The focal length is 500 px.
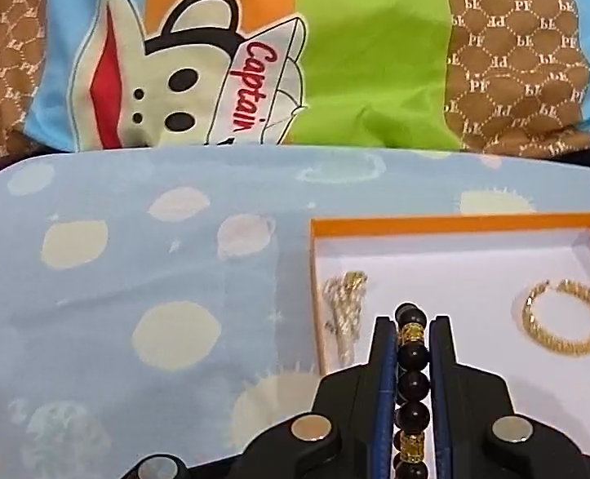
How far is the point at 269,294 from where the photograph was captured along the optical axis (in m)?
0.30

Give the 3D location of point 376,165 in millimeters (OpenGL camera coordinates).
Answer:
(66, 60, -401)

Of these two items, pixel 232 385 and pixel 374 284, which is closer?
pixel 232 385

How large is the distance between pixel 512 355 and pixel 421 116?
0.23 m

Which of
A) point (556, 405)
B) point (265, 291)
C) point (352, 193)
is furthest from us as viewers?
point (352, 193)

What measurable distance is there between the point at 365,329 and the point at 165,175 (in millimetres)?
203

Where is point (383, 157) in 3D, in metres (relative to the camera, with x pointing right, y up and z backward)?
(0.073, 0.068, -0.406)

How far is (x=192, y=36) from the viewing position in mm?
406

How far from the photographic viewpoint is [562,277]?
0.30 m

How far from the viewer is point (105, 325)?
0.28m

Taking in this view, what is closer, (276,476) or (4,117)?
(276,476)

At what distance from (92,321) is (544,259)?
0.29m

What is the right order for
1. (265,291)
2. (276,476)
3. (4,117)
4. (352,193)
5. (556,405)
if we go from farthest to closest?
(4,117) → (352,193) → (265,291) → (556,405) → (276,476)

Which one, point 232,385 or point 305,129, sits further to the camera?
point 305,129

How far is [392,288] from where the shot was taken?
0.30m

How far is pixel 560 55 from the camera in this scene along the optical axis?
0.42 m

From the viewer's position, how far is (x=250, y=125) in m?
0.43

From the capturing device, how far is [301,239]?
13.12 inches

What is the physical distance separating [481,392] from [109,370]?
0.732ft

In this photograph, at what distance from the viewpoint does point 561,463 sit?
0.06 metres

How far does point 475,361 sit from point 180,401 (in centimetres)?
15.9

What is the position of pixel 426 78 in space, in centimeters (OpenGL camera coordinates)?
(11.6, 14.6, -42.8)

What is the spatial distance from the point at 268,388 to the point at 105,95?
29.5 centimetres
